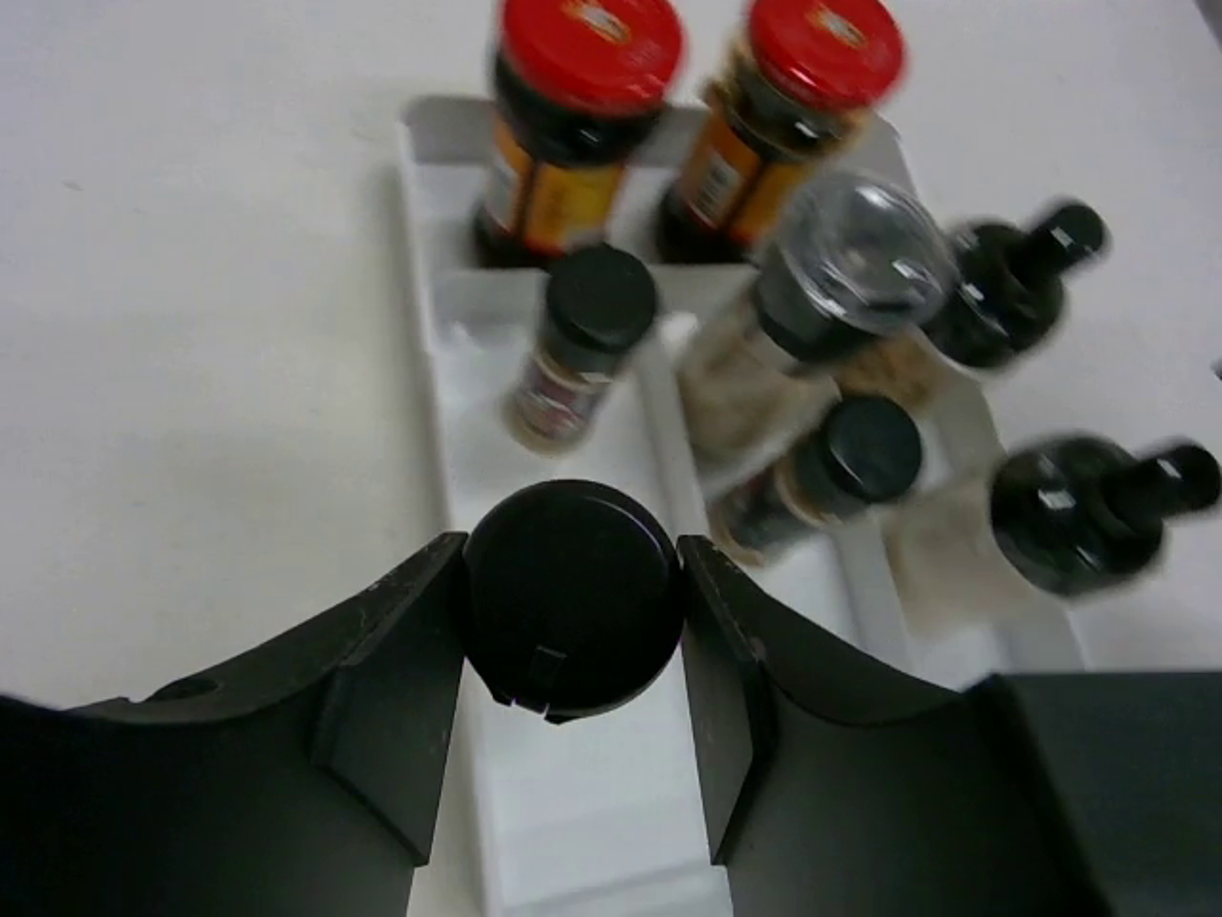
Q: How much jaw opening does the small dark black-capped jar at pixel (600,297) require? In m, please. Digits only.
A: 0.032
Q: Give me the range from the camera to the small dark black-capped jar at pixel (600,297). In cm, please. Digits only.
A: 24.3
